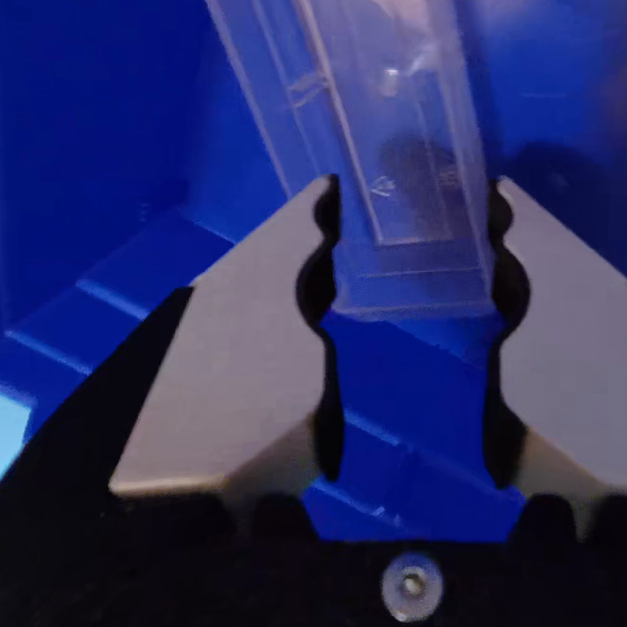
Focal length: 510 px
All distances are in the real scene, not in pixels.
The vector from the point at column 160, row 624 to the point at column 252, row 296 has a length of 5.1 centimetres.
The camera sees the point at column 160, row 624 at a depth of 5.6 centimetres.
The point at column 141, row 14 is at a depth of 14.6 centimetres.
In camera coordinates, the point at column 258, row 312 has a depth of 9.3 centimetres.
